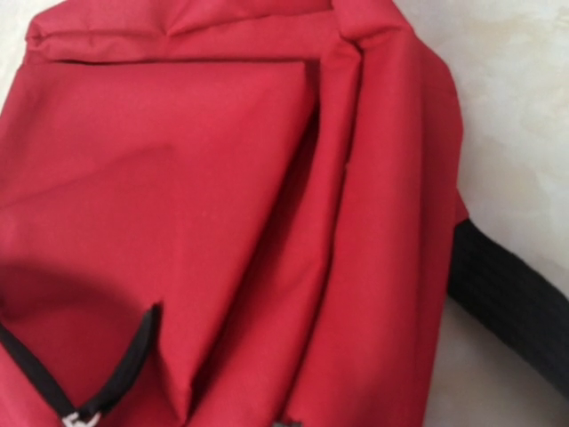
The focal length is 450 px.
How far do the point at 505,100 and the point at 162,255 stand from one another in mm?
139

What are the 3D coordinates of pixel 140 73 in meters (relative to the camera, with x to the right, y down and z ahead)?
(-0.066, -0.067, 0.205)

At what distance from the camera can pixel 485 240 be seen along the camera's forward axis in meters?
0.14

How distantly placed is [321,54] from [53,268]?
14.3 cm

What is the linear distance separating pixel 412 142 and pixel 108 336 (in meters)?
0.12

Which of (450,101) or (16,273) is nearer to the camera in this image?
(450,101)

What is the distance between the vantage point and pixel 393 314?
0.364 ft

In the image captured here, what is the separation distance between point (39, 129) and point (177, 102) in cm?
10.8

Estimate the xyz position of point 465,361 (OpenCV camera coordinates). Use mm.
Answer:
(61, 48, 138)

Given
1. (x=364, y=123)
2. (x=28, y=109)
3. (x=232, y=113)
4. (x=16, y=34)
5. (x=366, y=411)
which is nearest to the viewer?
(x=366, y=411)

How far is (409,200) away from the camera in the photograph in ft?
0.39

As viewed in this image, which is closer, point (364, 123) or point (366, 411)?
point (366, 411)

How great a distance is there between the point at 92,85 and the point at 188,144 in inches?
3.47

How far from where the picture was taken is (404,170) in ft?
0.40

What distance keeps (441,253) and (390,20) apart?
73 millimetres

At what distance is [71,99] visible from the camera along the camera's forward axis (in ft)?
0.75

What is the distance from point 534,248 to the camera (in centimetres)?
13.7

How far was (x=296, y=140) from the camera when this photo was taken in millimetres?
151

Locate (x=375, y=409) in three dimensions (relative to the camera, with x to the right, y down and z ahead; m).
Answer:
(0.023, 0.048, 0.105)

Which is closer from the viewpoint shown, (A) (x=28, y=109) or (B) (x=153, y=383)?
(B) (x=153, y=383)

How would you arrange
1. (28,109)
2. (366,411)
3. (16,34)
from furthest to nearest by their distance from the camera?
(16,34), (28,109), (366,411)

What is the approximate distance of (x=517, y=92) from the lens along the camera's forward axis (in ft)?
0.50

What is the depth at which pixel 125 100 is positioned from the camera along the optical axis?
0.667ft
